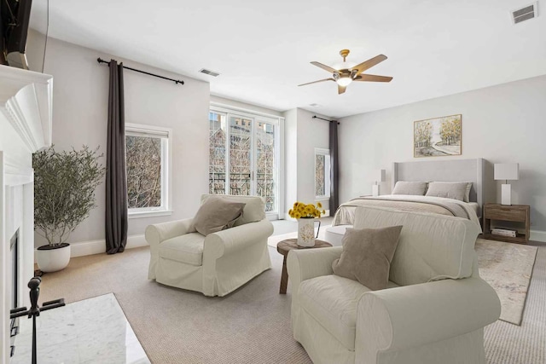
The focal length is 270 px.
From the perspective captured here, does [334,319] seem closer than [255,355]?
Yes

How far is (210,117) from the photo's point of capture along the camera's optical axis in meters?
5.58

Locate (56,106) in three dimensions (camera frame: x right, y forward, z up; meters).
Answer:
(-2.68, 3.35, 0.94)

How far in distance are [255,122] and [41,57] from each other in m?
4.91

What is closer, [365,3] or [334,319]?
[334,319]

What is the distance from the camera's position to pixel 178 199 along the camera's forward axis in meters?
4.45

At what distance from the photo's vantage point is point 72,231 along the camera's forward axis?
335 cm

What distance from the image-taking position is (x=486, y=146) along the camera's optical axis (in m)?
5.00

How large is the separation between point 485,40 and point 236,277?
3980 mm

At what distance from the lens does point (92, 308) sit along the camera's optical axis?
217 centimetres

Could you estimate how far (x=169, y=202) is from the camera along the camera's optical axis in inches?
171

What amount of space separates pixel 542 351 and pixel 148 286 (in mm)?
2945

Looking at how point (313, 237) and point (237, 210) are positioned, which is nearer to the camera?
point (313, 237)

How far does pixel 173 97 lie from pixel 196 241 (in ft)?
9.24

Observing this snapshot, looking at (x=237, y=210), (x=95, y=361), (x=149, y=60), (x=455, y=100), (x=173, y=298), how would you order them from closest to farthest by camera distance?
(x=95, y=361), (x=173, y=298), (x=237, y=210), (x=149, y=60), (x=455, y=100)

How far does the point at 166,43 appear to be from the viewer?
11.2 ft

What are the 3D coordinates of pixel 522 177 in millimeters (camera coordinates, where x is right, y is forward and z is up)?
(4246, 4613, 73)

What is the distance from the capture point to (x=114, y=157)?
3674mm

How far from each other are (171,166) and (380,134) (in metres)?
4.84

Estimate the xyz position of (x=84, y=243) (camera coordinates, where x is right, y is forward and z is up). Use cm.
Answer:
(-247, 354, -80)

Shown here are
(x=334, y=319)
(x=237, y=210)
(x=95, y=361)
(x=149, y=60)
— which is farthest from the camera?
(x=149, y=60)

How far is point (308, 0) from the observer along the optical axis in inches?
102

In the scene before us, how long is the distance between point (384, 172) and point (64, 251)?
591cm
